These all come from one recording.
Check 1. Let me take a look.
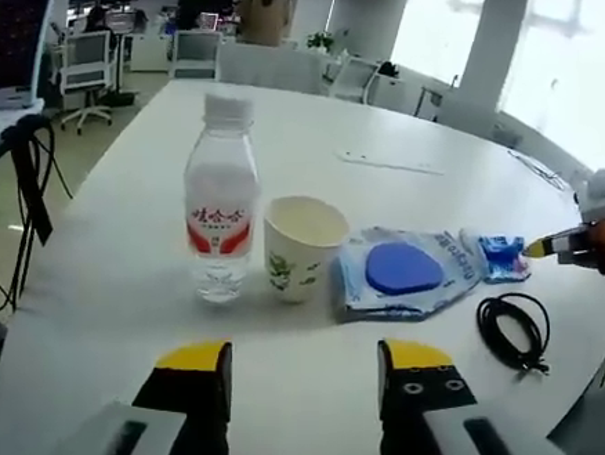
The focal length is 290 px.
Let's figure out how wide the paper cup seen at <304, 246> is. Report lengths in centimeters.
6
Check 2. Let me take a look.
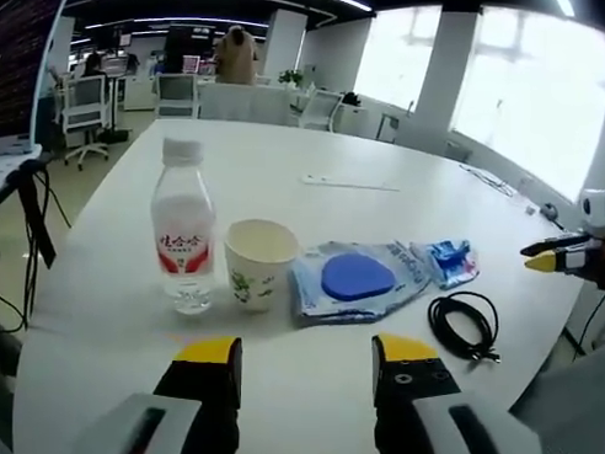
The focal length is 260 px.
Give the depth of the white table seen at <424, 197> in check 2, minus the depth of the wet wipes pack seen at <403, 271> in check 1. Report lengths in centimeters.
39
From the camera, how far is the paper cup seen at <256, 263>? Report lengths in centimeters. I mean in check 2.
22
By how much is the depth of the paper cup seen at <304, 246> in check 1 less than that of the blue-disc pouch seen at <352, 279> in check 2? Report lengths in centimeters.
11
